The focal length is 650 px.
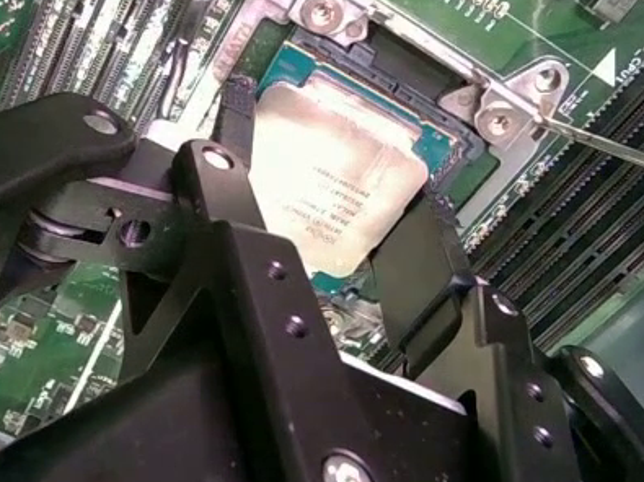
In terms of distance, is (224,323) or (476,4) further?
(476,4)

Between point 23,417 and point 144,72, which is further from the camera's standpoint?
point 23,417

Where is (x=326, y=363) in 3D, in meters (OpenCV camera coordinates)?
(0.000, 0.014, 0.075)

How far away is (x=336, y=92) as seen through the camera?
0.460 feet

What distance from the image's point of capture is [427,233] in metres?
0.139

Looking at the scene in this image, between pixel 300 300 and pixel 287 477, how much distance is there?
0.025 metres

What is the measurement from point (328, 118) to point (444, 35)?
0.031 meters

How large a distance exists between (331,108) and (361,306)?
0.062 m

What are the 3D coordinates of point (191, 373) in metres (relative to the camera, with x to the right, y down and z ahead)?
(-0.015, 0.015, 0.072)

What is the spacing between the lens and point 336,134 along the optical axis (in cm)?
14.0

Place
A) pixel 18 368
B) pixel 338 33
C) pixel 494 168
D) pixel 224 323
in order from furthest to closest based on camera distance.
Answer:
1. pixel 18 368
2. pixel 494 168
3. pixel 338 33
4. pixel 224 323

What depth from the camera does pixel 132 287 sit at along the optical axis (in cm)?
11.3

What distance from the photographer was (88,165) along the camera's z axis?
95 millimetres

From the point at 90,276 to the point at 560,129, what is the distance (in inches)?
4.95

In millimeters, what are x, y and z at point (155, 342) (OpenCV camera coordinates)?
(-25, 15, 96)

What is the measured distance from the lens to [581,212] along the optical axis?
0.530ft

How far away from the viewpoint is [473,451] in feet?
0.290

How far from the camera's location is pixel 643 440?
0.341ft

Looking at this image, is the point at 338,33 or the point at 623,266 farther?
the point at 623,266

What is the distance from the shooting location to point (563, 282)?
0.577 ft

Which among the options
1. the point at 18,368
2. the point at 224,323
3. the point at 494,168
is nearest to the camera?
the point at 224,323

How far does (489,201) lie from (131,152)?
92mm

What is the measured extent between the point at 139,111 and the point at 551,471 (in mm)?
112
